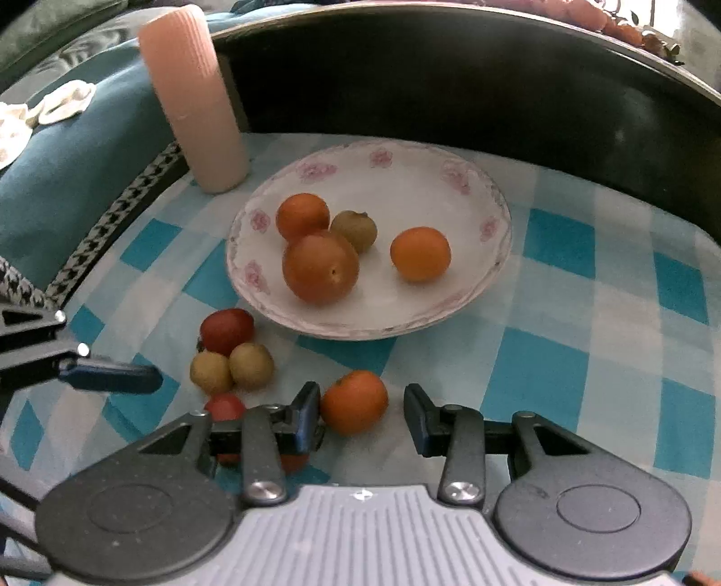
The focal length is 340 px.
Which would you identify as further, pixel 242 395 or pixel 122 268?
pixel 122 268

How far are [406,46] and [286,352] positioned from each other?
23.7 centimetres

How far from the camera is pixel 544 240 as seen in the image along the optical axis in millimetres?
200

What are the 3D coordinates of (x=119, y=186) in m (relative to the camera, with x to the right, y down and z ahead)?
(-0.236, -0.124, 0.248)

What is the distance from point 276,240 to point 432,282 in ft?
0.35

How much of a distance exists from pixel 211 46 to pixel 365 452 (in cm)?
29.9

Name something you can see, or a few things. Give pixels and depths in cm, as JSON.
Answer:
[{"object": "floral plate", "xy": [424, 162], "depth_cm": 22.9}]

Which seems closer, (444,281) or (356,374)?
(356,374)

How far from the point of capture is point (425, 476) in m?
0.14

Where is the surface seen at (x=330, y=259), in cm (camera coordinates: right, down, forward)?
(-1.6, -2.7, 16.4)

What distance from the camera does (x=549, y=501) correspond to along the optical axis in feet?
0.15

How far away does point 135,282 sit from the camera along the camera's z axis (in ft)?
0.76

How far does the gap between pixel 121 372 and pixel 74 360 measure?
0.03 metres

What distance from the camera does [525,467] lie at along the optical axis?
63mm

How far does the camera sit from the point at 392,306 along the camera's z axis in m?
0.18

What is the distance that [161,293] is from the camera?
0.22 m

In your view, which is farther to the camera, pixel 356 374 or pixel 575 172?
pixel 575 172

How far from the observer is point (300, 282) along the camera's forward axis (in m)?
0.17
